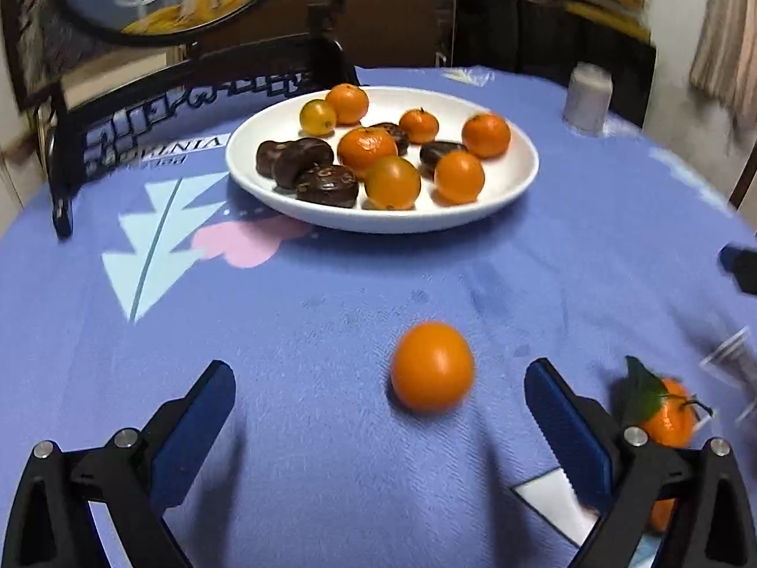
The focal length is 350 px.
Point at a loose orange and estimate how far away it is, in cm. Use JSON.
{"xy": [432, 375], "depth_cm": 12.7}
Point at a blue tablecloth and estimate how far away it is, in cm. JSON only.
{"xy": [329, 491], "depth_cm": 11.8}
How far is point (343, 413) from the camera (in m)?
0.143
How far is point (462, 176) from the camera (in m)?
0.226
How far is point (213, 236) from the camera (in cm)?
22.3
